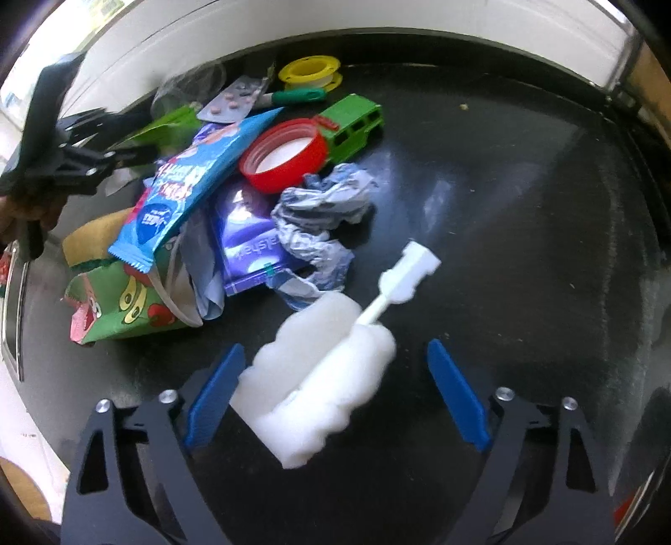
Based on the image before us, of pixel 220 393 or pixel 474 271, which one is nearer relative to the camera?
pixel 220 393

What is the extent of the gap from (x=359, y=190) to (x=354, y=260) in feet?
0.129

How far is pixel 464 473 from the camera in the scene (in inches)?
3.90

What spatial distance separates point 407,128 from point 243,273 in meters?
0.149

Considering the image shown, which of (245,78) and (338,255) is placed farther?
(245,78)

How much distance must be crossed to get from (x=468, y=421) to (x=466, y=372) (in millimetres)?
21

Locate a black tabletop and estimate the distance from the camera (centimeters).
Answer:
(503, 189), 14.0 centimeters

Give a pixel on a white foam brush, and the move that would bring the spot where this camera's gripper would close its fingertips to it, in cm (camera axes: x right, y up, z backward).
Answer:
(319, 390), offset (-0.8, -0.9, 3.6)

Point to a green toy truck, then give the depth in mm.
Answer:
[352, 126], 140 mm

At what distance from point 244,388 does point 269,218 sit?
0.086 metres

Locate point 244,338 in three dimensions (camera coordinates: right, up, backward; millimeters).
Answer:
(-53, -37, -136)

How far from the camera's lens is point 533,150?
0.145m

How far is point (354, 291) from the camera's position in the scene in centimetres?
13.6

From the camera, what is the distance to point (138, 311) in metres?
0.111

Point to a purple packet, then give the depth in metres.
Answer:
(248, 243), 0.127 metres

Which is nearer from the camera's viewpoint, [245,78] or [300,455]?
[300,455]

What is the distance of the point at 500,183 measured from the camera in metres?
0.141

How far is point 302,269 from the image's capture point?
0.425 ft

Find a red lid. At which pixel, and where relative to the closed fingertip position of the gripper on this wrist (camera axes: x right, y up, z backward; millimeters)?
[285,155], offset (-30, 102, -1)

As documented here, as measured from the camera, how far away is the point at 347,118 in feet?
0.455

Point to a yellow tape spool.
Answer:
[310, 73]

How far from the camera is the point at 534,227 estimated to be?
0.131 meters

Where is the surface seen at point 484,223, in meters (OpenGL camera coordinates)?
(0.089, 0.031, -0.136)
